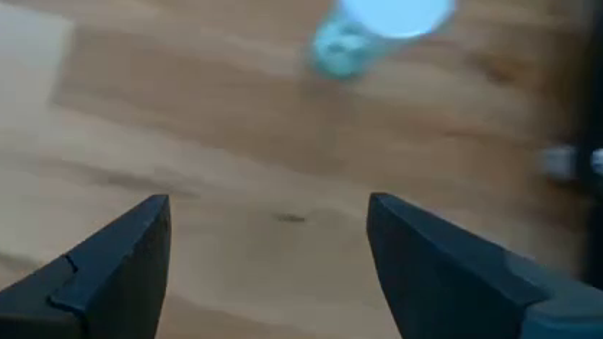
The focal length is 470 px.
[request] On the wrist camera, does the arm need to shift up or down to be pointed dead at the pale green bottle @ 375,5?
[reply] Direction: up.
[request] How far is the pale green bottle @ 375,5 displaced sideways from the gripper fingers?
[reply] Roughly 0.025 meters right.
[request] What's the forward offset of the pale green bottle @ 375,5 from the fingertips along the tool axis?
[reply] About 0.024 meters along the axis.
